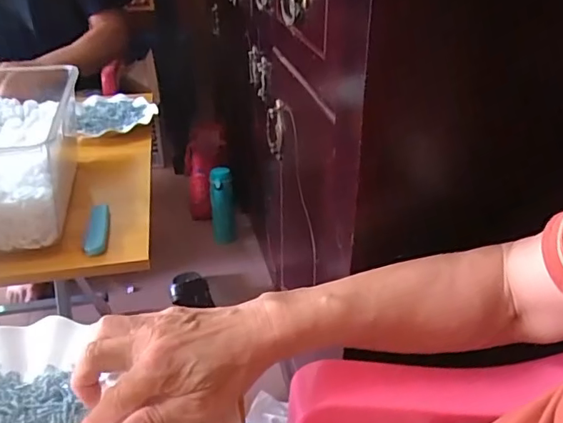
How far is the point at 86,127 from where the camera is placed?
86.2 centimetres

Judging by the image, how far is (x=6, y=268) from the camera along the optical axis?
0.55 metres

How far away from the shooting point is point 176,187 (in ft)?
4.70

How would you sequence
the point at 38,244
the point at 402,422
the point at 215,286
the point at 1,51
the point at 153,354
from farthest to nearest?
1. the point at 215,286
2. the point at 1,51
3. the point at 38,244
4. the point at 402,422
5. the point at 153,354

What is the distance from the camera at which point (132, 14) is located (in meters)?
1.50

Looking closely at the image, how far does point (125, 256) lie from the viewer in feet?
1.89

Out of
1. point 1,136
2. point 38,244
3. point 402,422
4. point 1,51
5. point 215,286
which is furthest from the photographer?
point 215,286

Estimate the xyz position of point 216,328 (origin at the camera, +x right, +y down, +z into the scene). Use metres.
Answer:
(-0.049, 0.088, 0.377)

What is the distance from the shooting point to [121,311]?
1.20 meters

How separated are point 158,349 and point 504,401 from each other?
29.0 cm

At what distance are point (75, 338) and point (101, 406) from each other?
0.336 ft

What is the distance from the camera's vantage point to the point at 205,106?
4.876 feet

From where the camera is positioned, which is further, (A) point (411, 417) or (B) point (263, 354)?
(A) point (411, 417)

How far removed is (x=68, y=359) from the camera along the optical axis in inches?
16.82

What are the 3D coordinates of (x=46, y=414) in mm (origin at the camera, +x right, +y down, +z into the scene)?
(-177, 154, 379)

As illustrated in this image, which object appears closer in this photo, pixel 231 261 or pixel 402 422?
pixel 402 422

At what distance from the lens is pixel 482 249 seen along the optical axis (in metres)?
0.43

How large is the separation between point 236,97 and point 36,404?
3.898 ft

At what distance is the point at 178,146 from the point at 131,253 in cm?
95.4

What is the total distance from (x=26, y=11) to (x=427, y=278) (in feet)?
3.80

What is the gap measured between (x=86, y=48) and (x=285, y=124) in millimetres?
683

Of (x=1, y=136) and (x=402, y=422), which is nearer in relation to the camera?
(x=402, y=422)

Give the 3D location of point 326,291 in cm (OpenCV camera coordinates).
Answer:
(3.8, 6.7, 41.7)
